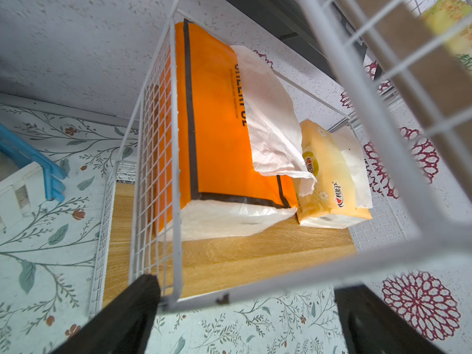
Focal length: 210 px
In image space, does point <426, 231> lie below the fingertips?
No
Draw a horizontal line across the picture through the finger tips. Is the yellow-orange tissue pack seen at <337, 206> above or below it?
Above
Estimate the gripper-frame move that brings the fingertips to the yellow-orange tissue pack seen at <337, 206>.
Right: 9.4 centimeters, then down: 5.1 centimeters, then forward: 12.3 centimeters
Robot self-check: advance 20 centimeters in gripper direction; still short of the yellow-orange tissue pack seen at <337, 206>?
No
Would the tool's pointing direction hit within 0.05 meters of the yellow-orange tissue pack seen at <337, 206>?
No
